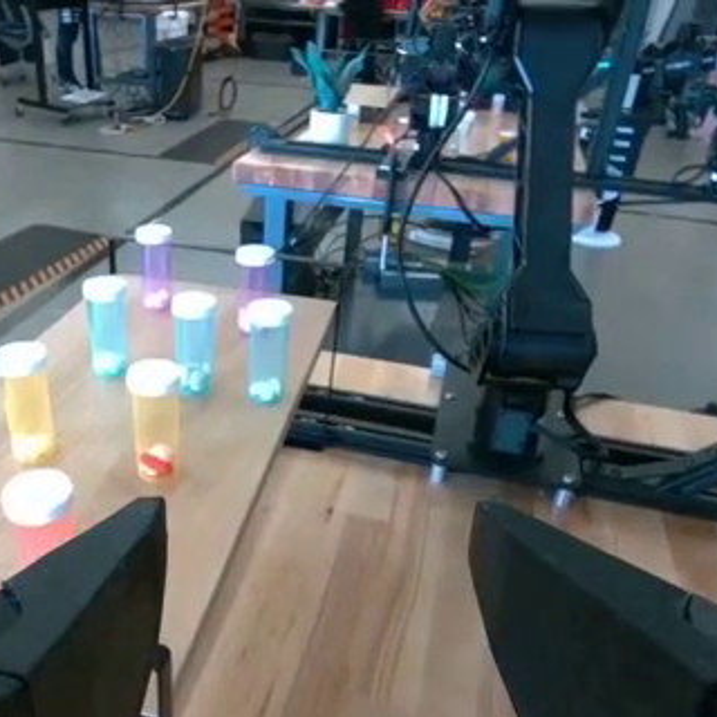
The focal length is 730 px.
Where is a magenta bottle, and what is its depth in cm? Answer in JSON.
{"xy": [155, 234], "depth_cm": 55.1}
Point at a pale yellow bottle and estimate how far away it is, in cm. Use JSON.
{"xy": [21, 359], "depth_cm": 38.0}
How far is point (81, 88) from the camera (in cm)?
596.4
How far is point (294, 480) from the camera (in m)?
0.635
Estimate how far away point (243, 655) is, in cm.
47.3
